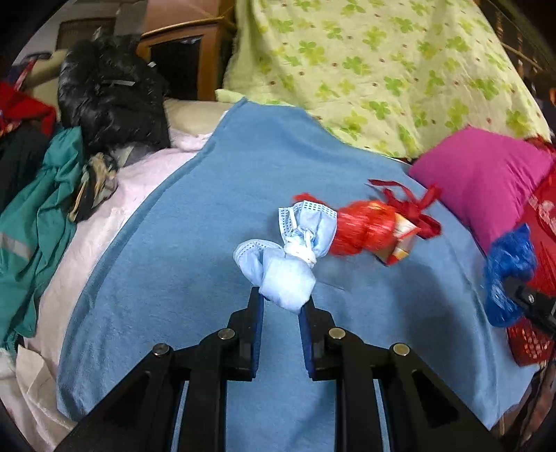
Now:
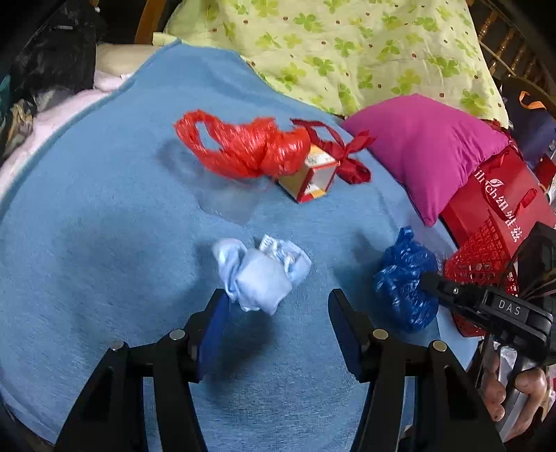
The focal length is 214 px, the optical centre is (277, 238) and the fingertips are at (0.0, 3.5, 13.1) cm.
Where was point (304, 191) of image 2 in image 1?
[391, 255]
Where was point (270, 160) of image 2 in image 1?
[372, 241]
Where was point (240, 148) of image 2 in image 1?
[350, 233]
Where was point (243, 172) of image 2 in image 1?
[351, 251]
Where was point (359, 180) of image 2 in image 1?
[432, 235]
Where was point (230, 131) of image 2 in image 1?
[341, 218]
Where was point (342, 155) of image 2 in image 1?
[417, 214]
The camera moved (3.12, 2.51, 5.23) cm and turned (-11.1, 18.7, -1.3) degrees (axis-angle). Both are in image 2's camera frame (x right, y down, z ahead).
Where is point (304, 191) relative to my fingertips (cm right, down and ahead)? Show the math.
Same point in image 1: (391, 255)
Lens distortion: too large to triangulate
Depth ~ 22.1 cm
Right of the camera = (x - centre x) * depth / focal length = (304 - 277) * 22.1 / 214 = 2.8 cm
Down from the camera = (y - centre y) * depth / focal length = (191 - 238) * 22.1 / 214 = -4.9 cm
From the fingertips = (right, down, depth) - fingertips = (2.8, -4.9, 22.1) - (0.0, 3.5, 13.1) = (2.8, -8.4, 9.0) cm
Is that point where the fingertips would close? no
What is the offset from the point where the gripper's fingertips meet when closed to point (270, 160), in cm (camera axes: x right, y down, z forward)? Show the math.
Same point in image 1: (372, 241)
Lens distortion: too large to triangulate
Depth ~ 16.1 cm
Right of the camera ~ -0.6 cm
Down from the camera ~ -6.1 cm
From the fingertips = (right, down, depth) - fingertips = (-0.6, -6.1, 16.1) - (0.0, 3.5, 13.1) = (-0.6, -9.6, 3.0) cm
Is that point where the fingertips would close? no
